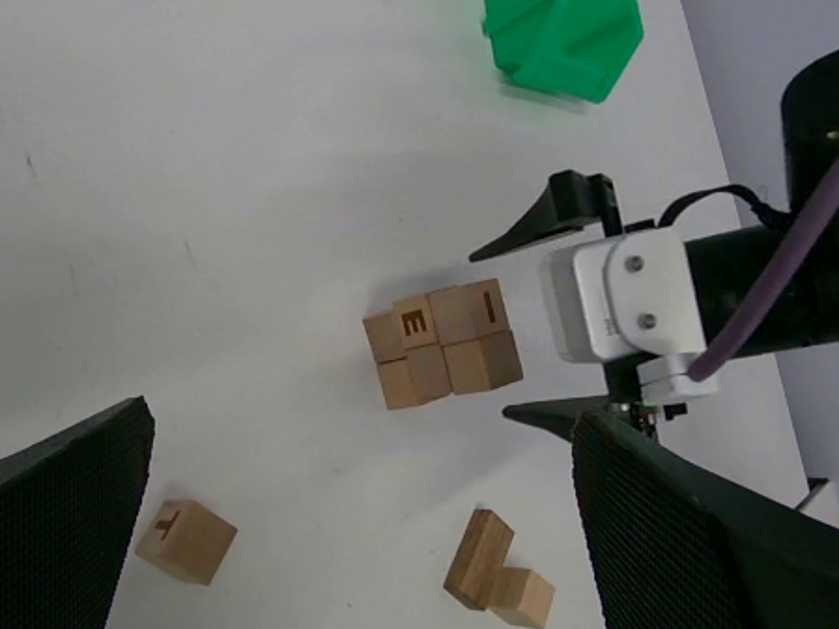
Can you tell whether the slotted block at column 415, row 379 is broader than 4.4cm? Yes or no?
No
Depth estimate for the cube at column 483, row 364, please.
40.3cm
Give the true size of the cube at column 483, row 364 along its longest axis.
4.0cm
the cube at column 483, row 364, width
2.7cm
Length of the straight line joining the slotted block at column 415, row 379 and the cube at column 483, row 364?
5.3cm
